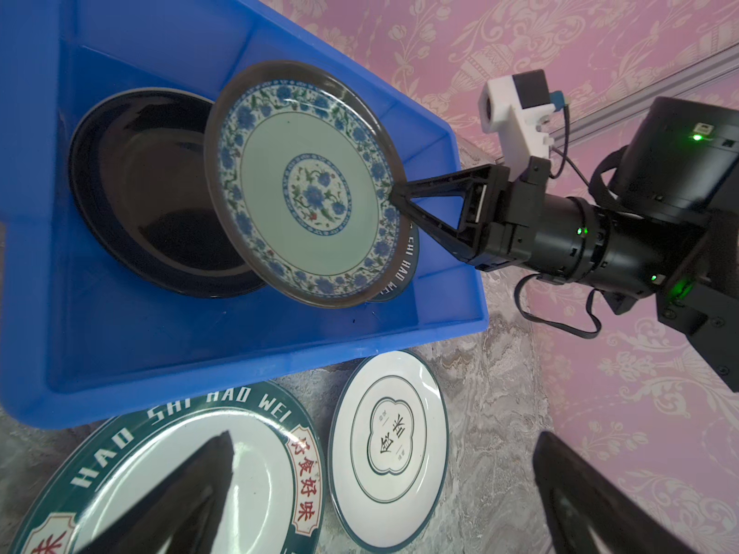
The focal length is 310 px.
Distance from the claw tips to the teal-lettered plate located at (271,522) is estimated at 8.4 in.
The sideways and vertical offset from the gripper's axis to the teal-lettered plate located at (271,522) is 3.3 in left and 7.2 in down.
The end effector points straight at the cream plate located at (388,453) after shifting 0.3 in right and 8.8 in down.
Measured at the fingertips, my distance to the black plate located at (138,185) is 9.1 in.
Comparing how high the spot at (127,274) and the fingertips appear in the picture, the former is higher.
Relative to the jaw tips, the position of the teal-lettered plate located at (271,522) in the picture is lower.
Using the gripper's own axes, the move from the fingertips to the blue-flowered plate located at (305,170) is 2.0 in left, 2.0 in up and 6.1 in forward.
